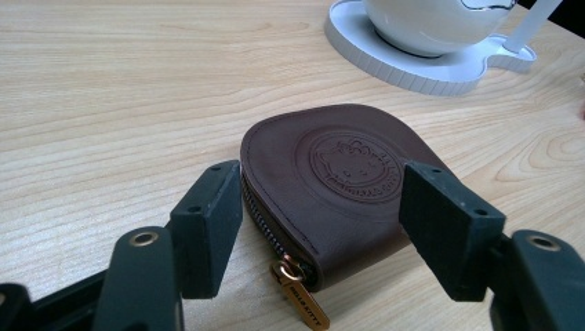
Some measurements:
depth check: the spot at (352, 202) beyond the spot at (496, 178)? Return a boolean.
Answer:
false
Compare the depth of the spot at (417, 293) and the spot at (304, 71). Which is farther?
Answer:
spot at (304, 71)
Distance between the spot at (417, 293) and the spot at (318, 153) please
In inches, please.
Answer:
3
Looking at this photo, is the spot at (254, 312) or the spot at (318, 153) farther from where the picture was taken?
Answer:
spot at (318, 153)
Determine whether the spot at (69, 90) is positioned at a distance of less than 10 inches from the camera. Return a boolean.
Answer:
true
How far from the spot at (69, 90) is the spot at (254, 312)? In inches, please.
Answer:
7
